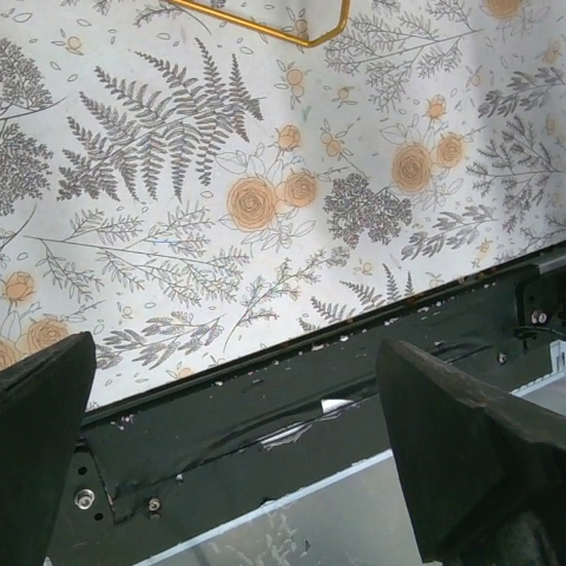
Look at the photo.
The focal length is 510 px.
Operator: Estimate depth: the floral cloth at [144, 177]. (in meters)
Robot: 0.351 meters
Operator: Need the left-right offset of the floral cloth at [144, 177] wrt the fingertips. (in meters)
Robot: left: 0.065 meters
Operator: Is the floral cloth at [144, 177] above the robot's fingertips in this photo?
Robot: yes
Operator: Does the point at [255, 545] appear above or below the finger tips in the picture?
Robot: below
